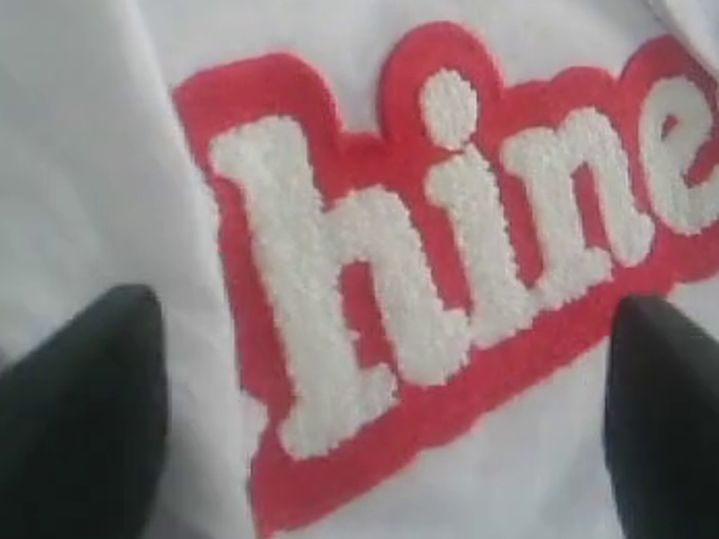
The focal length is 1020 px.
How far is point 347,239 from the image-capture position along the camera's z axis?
204 millimetres

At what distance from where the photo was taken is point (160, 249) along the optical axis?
17.9 cm

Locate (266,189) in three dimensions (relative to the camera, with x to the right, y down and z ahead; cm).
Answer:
(-1.8, -1.5, 19.3)

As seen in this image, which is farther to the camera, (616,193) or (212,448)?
(616,193)

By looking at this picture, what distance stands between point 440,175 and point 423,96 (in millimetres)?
17

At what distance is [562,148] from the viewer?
244 mm

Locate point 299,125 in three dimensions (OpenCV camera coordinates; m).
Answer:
(-0.012, -0.028, 0.198)

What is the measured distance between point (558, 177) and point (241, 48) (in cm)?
9.0

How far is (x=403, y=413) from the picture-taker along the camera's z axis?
21.2cm

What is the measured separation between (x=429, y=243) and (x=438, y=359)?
2.4cm

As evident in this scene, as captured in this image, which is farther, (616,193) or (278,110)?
(616,193)

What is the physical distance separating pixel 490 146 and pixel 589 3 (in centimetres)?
5.5

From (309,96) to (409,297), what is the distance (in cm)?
4.7

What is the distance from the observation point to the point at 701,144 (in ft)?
0.915

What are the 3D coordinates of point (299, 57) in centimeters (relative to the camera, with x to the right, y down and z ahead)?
(-1.2, -4.2, 19.8)

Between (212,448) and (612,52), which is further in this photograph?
(612,52)

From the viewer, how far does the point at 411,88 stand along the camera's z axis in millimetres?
215

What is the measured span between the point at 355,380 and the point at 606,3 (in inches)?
4.84

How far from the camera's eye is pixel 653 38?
268mm

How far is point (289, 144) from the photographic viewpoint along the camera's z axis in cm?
19.6

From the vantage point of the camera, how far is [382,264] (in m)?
0.209
